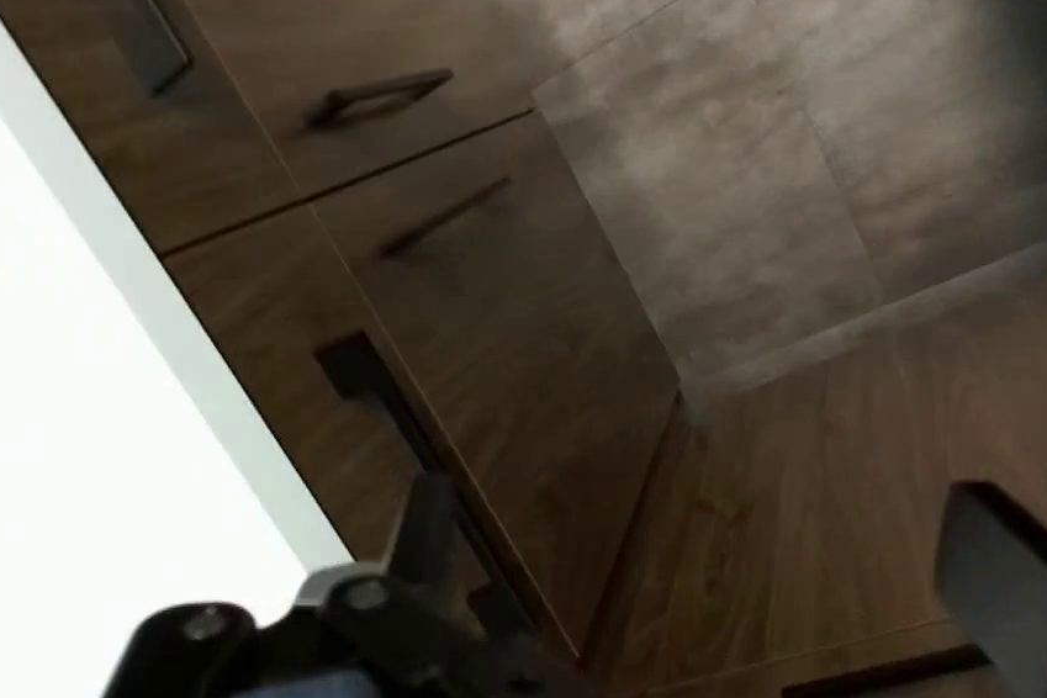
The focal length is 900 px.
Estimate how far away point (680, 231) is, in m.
1.191
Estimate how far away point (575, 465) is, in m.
0.806
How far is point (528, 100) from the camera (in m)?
1.062
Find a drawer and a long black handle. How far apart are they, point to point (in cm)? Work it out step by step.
Drawer: pixel (465, 232), depth ≈ 78.6 cm
Long black handle: pixel (405, 88), depth ≈ 74.9 cm
Difference across the image ≈ 12.2 cm
Depth difference = 78.6 − 74.9 = 3.7 cm
Distance = √(difference across the image² + depth difference²) = √(12.2² + 3.7²) = 12.7 cm
